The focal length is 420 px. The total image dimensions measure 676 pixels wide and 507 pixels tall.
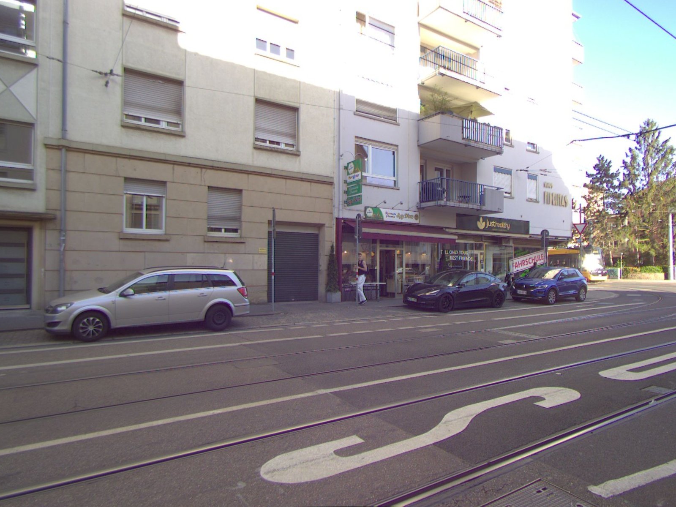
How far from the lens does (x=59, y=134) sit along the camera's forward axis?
1202 cm

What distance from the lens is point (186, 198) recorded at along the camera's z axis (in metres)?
13.7

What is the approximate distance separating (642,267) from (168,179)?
195ft

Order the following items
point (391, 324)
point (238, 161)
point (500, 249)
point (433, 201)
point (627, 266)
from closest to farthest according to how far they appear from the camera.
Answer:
point (391, 324), point (238, 161), point (433, 201), point (500, 249), point (627, 266)

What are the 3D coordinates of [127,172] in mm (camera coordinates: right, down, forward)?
(-6370, -2364, 12833)

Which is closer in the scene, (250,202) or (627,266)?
(250,202)

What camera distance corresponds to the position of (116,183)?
1270 cm

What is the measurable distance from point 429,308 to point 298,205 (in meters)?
6.10

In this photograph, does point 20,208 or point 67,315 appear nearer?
point 67,315

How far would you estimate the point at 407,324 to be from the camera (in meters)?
10.1

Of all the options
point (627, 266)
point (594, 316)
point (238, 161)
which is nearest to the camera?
point (594, 316)

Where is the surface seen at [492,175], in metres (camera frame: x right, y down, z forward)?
(8.28, -4.02, 22.07)

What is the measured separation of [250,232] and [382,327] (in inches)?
274

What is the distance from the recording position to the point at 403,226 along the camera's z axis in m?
18.2

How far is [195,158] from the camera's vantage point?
13.8 metres

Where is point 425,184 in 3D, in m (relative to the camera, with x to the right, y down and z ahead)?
(3.94, -2.98, 18.54)

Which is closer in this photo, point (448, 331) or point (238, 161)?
point (448, 331)

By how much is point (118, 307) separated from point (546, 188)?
2364cm

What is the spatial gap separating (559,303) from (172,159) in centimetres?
1516

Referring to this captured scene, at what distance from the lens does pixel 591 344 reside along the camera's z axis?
7.49 metres

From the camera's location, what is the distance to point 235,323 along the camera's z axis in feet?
35.6

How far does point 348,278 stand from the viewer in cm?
1779

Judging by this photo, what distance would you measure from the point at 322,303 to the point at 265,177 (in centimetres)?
485
